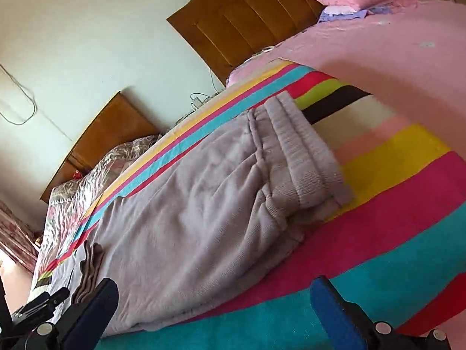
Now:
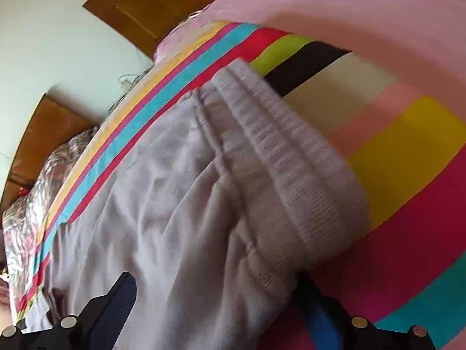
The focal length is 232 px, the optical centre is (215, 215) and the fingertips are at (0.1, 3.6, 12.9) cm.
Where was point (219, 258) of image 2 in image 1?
[245, 205]
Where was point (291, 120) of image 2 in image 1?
[307, 133]
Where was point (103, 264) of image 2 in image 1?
[151, 223]
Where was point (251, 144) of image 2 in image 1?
[280, 145]
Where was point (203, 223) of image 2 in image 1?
[242, 187]
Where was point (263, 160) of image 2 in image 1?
[285, 153]
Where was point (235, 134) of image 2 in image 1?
[271, 139]
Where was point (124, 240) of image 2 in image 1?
[175, 205]
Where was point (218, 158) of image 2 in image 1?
[258, 151]
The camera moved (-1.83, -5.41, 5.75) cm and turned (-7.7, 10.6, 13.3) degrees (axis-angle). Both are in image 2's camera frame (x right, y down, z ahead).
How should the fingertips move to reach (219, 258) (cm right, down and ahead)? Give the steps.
Same point in image 1: (245, 205)
Lens distortion: small
Without the rotation = (245, 205) rotated by (7.7, -10.6, -13.3) degrees = (196, 172)
Parallax in y = 172 - 258 = -86 px
Pixels from centre = 172 - 215 = -43 px
Depth = (focal length · move down - pixels from centre · move ahead) / parallax = (232 · (-5.41) - (-43) · 5.75) / (-86) = (-1255.12 - (-247.25)) / (-86) = -1007.87 / (-86) = 11.7 cm
Right of the camera = (x - centre x) · depth / focal length = (219 - 215) · 11.7 / 232 = 0.2 cm
Down from the camera = (y - centre y) · depth / focal length = (258 - 215) · 11.7 / 232 = 2.2 cm
From the fingertips = (right, down, depth) - fingertips = (0.2, 2.2, 11.7) - (0.1, 3.6, 12.9) = (0.1, -1.4, -1.2) cm
Between the fingers? maybe
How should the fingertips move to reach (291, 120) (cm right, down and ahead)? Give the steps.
Same point in image 1: (307, 133)
Lens distortion: significant, but it mostly cancels in the depth
Without the rotation = (307, 133) rotated by (7.7, -10.6, -13.3) degrees = (240, 86)
Parallax in x = 240 - 291 = -51 px
Pixels from centre = 240 - 215 = 25 px
Depth = (focal length · move right - pixels from centre · move ahead) / parallax = (232 · (-1.83) - 25 · 5.75) / (-51) = (-424.56 - 143.75) / (-51) = -568.31 / (-51) = 11.1 cm
Right of the camera ≈ 4.0 cm
Down from the camera ≈ -5.1 cm
From the fingertips = (right, down, depth) - fingertips = (4.0, -5.1, 11.1) - (0.1, 3.6, 12.9) = (3.9, -8.7, -1.8) cm
Between the fingers? no
